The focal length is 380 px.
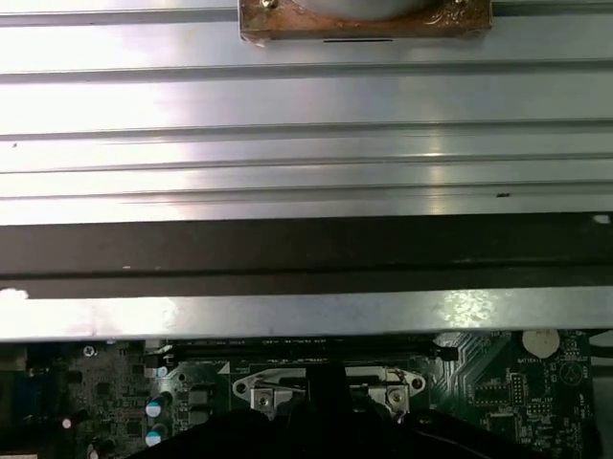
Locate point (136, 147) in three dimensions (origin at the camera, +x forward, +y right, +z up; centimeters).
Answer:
(24.1, -10.7, 5.5)

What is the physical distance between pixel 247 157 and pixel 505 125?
16.6 cm

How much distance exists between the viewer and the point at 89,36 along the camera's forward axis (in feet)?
0.786

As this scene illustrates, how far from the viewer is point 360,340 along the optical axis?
0.202 m

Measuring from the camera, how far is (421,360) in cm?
20.4

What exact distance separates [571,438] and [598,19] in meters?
0.255

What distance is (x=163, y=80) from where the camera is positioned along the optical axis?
239mm

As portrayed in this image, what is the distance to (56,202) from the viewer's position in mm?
242

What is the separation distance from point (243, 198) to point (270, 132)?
0.045 meters

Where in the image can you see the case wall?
(306,253)

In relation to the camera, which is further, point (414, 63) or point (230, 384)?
point (414, 63)

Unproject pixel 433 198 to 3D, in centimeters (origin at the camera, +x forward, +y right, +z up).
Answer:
(24.2, 8.2, 2.2)

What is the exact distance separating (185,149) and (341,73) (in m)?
0.110

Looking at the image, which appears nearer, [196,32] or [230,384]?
[230,384]

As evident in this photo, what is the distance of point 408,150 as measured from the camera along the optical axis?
0.793 feet

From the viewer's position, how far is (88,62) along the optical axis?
23.9cm

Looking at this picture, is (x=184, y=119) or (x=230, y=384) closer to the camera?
(x=230, y=384)

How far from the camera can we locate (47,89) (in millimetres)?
239
